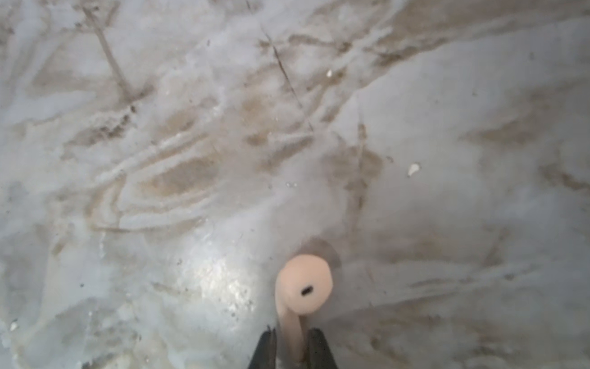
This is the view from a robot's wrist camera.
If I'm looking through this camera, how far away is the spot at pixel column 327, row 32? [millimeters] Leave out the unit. 89
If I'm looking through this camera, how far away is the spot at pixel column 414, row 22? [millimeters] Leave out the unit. 86
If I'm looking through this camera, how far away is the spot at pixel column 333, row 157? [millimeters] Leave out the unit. 93
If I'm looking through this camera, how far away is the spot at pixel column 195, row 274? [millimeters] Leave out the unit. 103
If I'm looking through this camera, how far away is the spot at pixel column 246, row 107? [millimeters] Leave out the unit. 95
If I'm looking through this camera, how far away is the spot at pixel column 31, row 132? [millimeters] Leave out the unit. 106
